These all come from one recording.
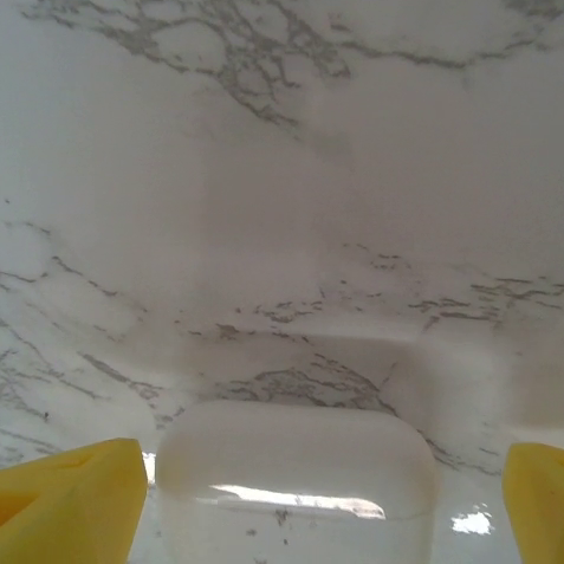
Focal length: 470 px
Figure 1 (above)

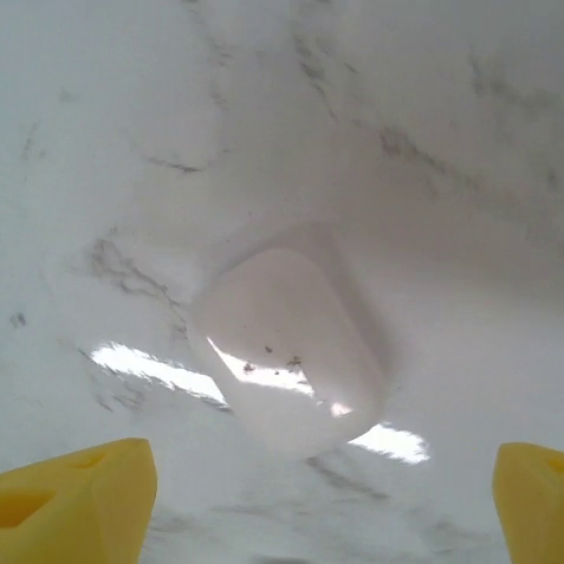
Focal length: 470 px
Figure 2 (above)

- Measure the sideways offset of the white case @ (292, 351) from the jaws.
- left by 0.9 centimeters
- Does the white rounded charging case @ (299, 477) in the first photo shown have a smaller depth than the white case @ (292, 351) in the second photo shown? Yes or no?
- yes
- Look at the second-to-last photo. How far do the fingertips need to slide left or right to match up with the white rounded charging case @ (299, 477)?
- left by 0.5 centimeters
